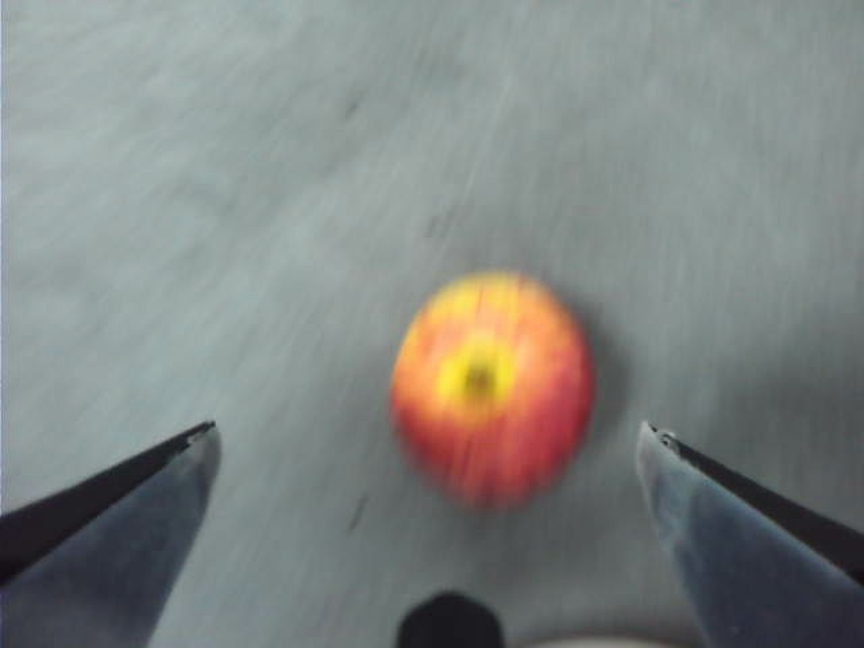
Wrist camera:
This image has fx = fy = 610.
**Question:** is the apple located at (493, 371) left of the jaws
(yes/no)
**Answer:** No.

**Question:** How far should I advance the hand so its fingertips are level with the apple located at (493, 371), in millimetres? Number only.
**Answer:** 55

